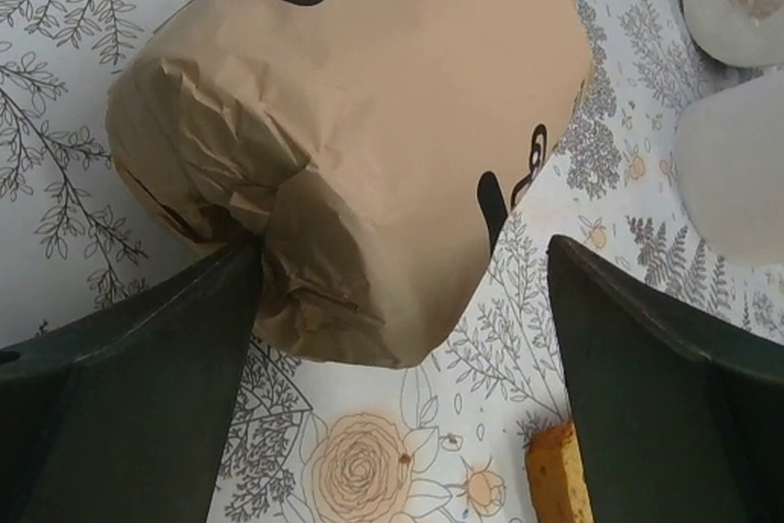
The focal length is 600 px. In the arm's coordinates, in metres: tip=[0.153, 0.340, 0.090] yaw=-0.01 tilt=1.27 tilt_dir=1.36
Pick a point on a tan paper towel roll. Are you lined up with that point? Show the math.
Tan paper towel roll: pixel (362, 99)
Spot straight below the gripper: (402, 250)
Error right in the image ~ -0.027 m
Error up in the image ~ 0.022 m
Image right, in the arm's axes = (cos(yaw), sin(yaw)) = (cos(-0.01), sin(-0.01)) = (1.000, -0.010)
Image up, in the arm's axes = (-sin(yaw), cos(yaw)) = (0.010, 1.000)
Move = error right * image right + error up * image up = -0.027 * (1.000, -0.010) + 0.022 * (0.010, 1.000) = (-0.027, 0.022) m
New position = tip + move = (0.153, 0.340) + (-0.027, 0.022) = (0.126, 0.362) m
Length of the move = sqrt((-0.027)**2 + 0.022**2) = 0.035 m
Lined up (within 0.02 m)? 0.035 >= 0.02, so no
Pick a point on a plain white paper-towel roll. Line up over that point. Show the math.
Plain white paper-towel roll: pixel (783, 155)
Spot straight below the gripper: (402, 250)
Error right in the image ~ 0.237 m
Error up in the image ~ 0.079 m
Image right, in the arm's axes = (cos(yaw), sin(yaw)) = (cos(-0.01), sin(-0.01)) = (1.000, -0.010)
Image up, in the arm's axes = (-sin(yaw), cos(yaw)) = (0.010, 1.000)
Move = error right * image right + error up * image up = 0.237 * (1.000, -0.010) + 0.079 * (0.010, 1.000) = (0.238, 0.077) m
New position = tip + move = (0.153, 0.340) + (0.238, 0.077) = (0.391, 0.417) m
Length of the move = sqrt(0.238**2 + 0.077**2) = 0.250 m
Lined up already (within 0.02 m)? 0.250 >= 0.02, so no
